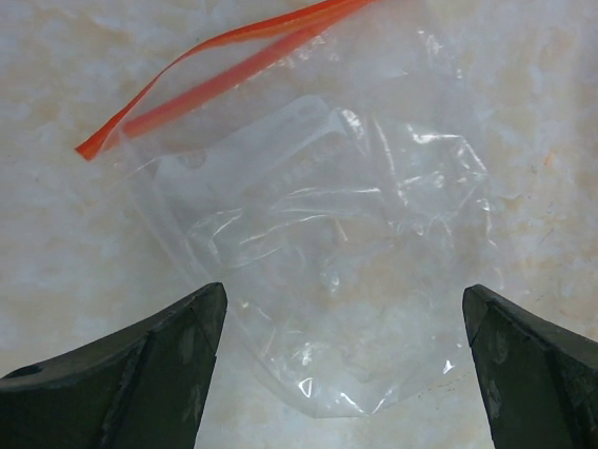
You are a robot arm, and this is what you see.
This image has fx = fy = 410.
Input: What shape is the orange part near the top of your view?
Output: It is a long, narrow strip that bends slightly and comes to a point at its left end.
Input: Is the zipper located at (234, 76) rightward of where the gripper currently is? True or false?
Output: false
Input: Estimate how much forward motion is left before the fingertips draw level with the zipper located at (234, 76). Use metres. Number only.
Output: 0.187
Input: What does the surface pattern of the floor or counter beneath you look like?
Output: It has a mottled, stone-like pattern of pale and tan patches.
Input: Is the gripper going to be short of the bag located at (327, 253) even after moving 0.3 m in the direction it points? True or false?
Output: false
Input: Can you see if the bag located at (327, 253) is left of the fingertips? True or false?
Output: true
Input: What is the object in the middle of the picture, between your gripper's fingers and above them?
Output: It is a clear plastic zip bag.
